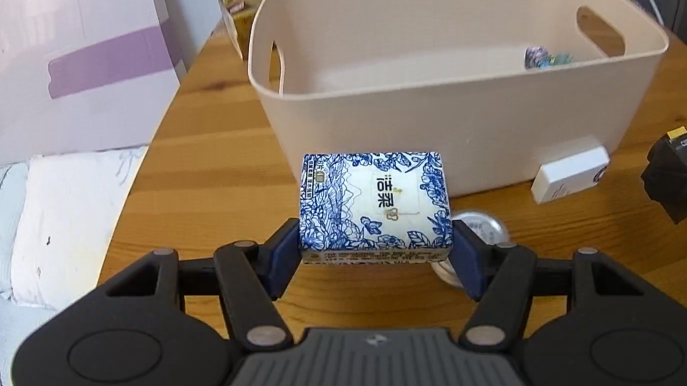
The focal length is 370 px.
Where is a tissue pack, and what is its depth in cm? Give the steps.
Pixel: (375, 207)
Edges: (300, 209), (449, 207)
Apparent span = sqrt((449 - 300)**2 + (209 - 207)**2) = 149 px
True span ~ 5.9 cm
Depth = focal length * true span / apparent span = 370 * 5.9 / 149 = 14.7 cm
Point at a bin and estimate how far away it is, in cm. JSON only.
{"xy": [456, 132], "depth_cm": 20.7}
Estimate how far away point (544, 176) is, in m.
0.25
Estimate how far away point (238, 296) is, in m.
0.07
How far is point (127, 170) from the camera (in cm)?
66.8
